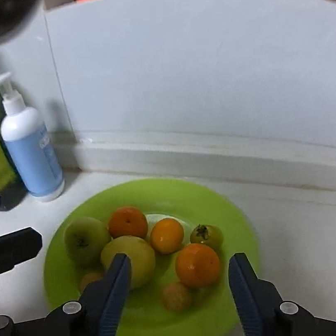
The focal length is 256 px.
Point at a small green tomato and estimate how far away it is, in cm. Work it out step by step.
Location: (206, 235)
Opposite edges: (192, 231), (223, 240)
Size in pixels = sqrt((223 - 192)^2 + (240 - 231)^2) = 32 px
Physical size: about 3.2 cm
Distance from the camera = focal length * physical size / size in pixels = 256 * 3.2 / 32 = 25.6 cm
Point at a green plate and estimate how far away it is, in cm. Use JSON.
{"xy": [226, 212], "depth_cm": 27.7}
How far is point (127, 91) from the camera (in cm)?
29.8
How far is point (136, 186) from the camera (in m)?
0.32
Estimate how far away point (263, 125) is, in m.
0.30
